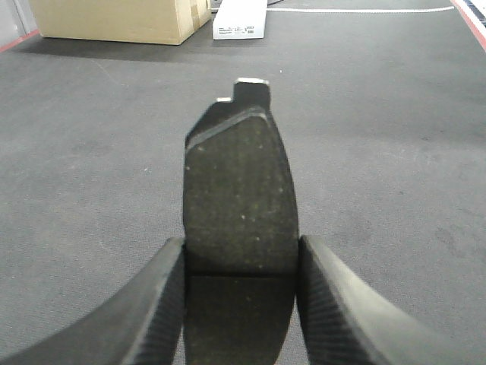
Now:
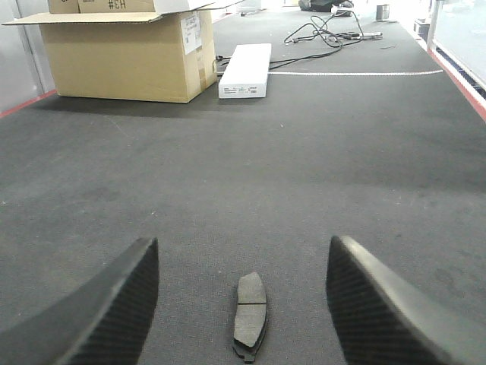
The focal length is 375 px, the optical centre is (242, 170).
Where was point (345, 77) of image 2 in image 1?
[349, 15]
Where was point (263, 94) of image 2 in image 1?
[261, 35]
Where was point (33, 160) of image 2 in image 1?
[18, 111]
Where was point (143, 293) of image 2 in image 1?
on the gripper
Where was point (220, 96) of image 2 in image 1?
[215, 36]
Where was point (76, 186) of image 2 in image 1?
[65, 139]
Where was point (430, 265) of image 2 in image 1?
[431, 224]
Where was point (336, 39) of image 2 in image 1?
out of view
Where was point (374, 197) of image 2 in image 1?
[376, 151]
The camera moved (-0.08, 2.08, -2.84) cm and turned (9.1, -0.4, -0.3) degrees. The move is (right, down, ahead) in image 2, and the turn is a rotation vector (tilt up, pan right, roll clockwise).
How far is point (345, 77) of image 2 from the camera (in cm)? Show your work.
Match in image 1: (349, 15)
Lens distortion: small
Corrected for the turn = (349, 15) rotated by (-9.1, 0.4, 0.3) degrees = (347, 81)
Parallax in y = 81 − 77 = 4 px, too small to triangulate
Depth ≈ 123.1 cm
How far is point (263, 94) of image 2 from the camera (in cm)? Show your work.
Match in image 1: (261, 35)
Lens distortion: small
Corrected for the turn = (261, 35) rotated by (-9.1, 0.4, 0.3) degrees = (263, 99)
Parallax in y = 99 − 94 = 5 px, too small to triangulate
Depth ≈ 109.7 cm
